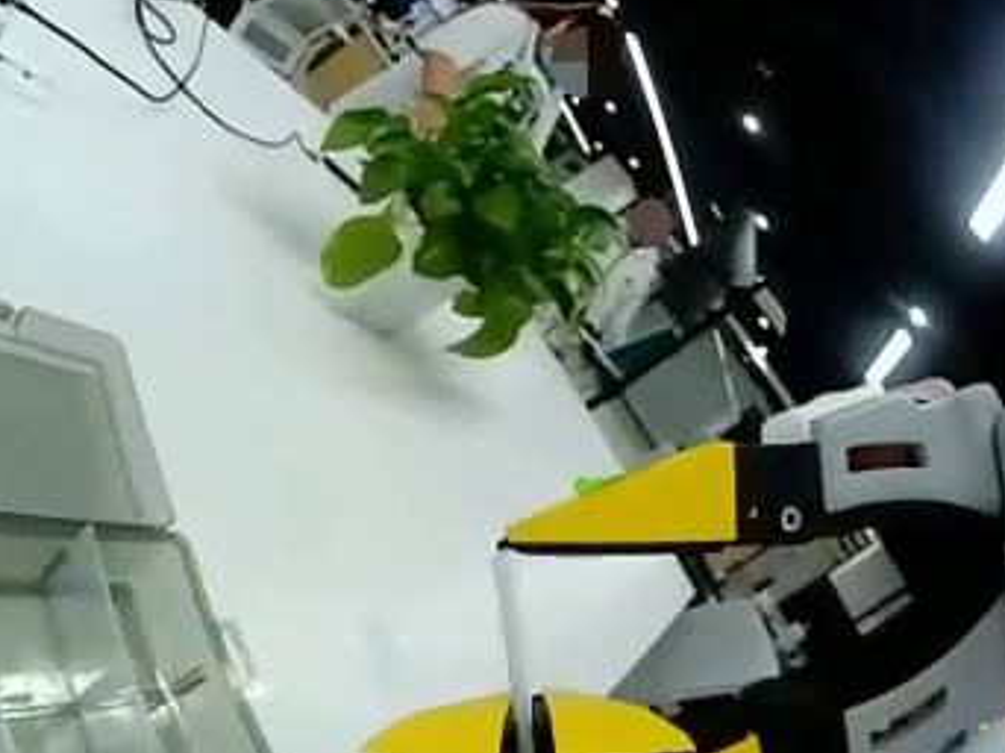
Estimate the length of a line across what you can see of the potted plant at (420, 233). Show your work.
Real span ~ 27.1 cm
Edge pixels: (321, 260), (568, 194)
Span in the image = sqrt((568 - 321)**2 + (260 - 194)**2) = 256 px
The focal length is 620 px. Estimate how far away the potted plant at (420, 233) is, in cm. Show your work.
Distance = focal length * real span / span in the image = 620 * 27.1 / 256 = 65.6 cm
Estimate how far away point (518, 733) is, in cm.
10.2
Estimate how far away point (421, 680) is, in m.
0.40
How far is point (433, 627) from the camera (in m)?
0.46
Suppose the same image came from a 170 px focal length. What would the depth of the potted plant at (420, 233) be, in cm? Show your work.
Distance = focal length * real span / span in the image = 170 * 27.1 / 256 = 18.0 cm
